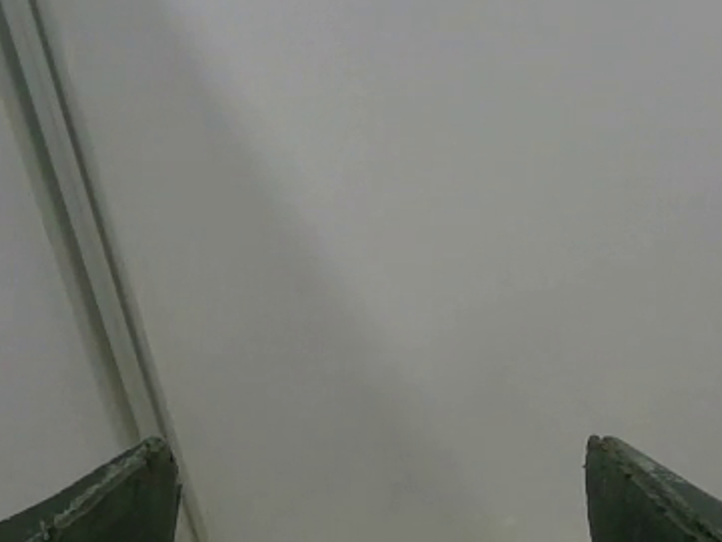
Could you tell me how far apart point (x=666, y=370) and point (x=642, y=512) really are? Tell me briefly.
Approximately 0.424m.
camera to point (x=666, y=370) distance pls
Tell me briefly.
0.503m.
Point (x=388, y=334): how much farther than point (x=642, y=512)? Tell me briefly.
About 0.415m.
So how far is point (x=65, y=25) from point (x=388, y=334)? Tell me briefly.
Approximately 0.272m.
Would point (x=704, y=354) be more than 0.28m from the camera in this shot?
Yes.
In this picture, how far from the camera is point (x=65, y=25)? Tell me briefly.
It's about 0.481m away.
